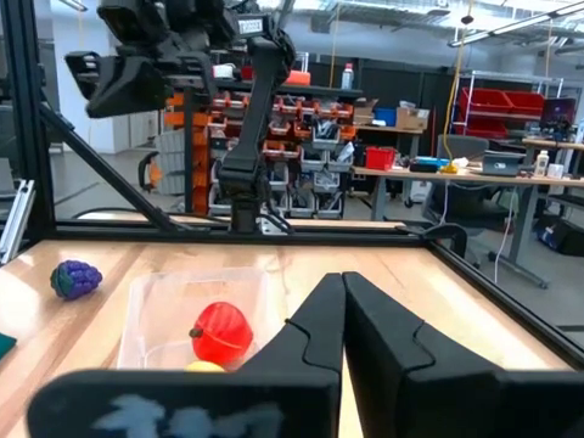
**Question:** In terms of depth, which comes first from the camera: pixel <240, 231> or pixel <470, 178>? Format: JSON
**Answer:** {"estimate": "pixel <240, 231>"}

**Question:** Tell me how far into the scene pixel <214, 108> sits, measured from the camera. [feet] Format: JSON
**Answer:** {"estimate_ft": 7.4}

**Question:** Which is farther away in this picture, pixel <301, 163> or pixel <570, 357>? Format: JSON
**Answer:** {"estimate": "pixel <301, 163>"}

